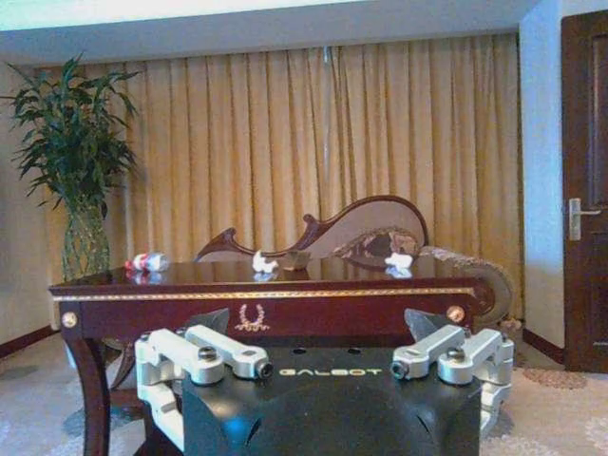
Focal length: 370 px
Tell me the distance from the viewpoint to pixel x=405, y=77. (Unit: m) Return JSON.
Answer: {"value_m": 3.03}
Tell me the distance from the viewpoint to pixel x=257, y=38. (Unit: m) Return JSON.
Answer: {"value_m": 2.72}
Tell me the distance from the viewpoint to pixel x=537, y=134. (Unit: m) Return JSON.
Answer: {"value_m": 2.40}
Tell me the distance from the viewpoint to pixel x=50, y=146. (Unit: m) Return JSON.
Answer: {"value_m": 2.41}
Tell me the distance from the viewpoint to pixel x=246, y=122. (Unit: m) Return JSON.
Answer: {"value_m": 3.10}
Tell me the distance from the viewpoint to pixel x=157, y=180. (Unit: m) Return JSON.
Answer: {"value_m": 3.19}
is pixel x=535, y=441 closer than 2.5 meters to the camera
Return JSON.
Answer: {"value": true}
